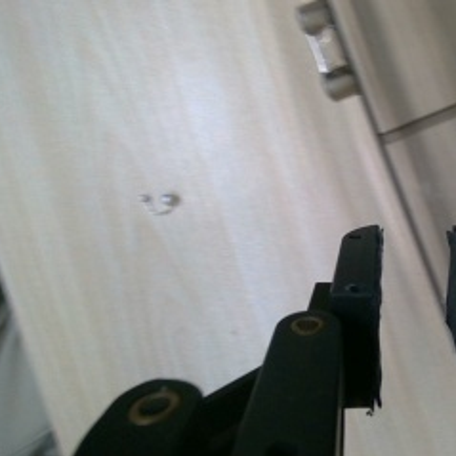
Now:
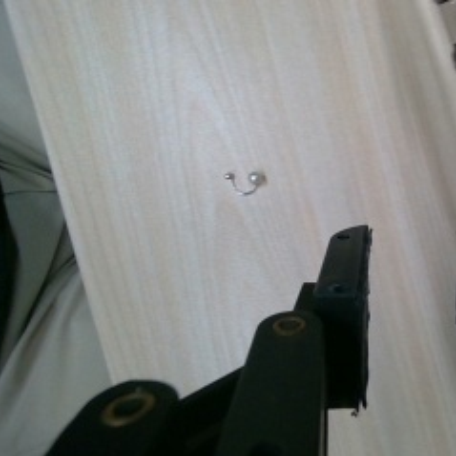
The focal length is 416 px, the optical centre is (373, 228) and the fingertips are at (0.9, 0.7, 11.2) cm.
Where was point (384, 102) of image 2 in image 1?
[285, 122]
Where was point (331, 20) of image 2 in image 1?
[232, 47]
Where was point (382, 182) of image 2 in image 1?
[288, 196]
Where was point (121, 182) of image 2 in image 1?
[42, 208]
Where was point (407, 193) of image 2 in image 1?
[311, 206]
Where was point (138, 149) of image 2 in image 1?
[56, 177]
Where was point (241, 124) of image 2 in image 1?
[152, 149]
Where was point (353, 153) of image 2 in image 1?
[260, 170]
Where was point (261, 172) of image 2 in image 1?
[173, 193]
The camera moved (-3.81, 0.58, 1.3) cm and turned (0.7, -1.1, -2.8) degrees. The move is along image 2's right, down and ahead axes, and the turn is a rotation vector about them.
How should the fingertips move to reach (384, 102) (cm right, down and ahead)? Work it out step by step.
Same point in image 1: (285, 122)
Lens distortion: small
Corrected for the turn = (285, 122) rotated by (-0.7, 1.1, 2.8) degrees = (299, 124)
Parallax in x = 299 - 384 = -85 px
Pixels from centre = 299 - 373 = -74 px
Depth = (focal length * move right - pixels from centre * move ahead) / parallax = (416 * (-3.81) - (-74) * 1.3) / (-85) = (-1584.96 - (-96.2)) / (-85) = -1488.76 / (-85) = 17.5 cm
Right of the camera = (x - centre x) * depth / focal length = (384 - 373) * 17.5 / 416 = 0.5 cm
Down from the camera = (y - centre y) * depth / focal length = (102 - 228) * 17.5 / 416 = -5.3 cm
Offset = (right, down, depth) - fingertips = (0.5, -5.3, 17.5) - (0.9, 0.7, 11.2) = (-0.4, -6.0, 6.3) cm
Between the fingers? no
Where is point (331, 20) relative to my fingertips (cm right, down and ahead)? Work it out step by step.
Same point in image 1: (232, 47)
Lens distortion: small
Corrected for the turn = (232, 47) rotated by (-0.7, 1.1, 2.8) degrees = (250, 48)
Parallax in x = 250 - 331 = -81 px
Pixels from centre = 250 - 373 = -123 px
Depth = (focal length * move right - pixels from centre * move ahead) / parallax = (416 * (-3.81) - (-123) * 1.3) / (-81) = (-1584.96 - (-159.9)) / (-81) = -1425.06 / (-81) = 17.6 cm
Right of the camera = (x - centre x) * depth / focal length = (331 - 373) * 17.6 / 416 = -1.8 cm
Down from the camera = (y - centre y) * depth / focal length = (20 - 228) * 17.6 / 416 = -8.8 cm
Offset = (right, down, depth) - fingertips = (-1.8, -8.8, 17.6) - (0.9, 0.7, 11.2) = (-2.7, -9.5, 6.4) cm
Between the fingers? no
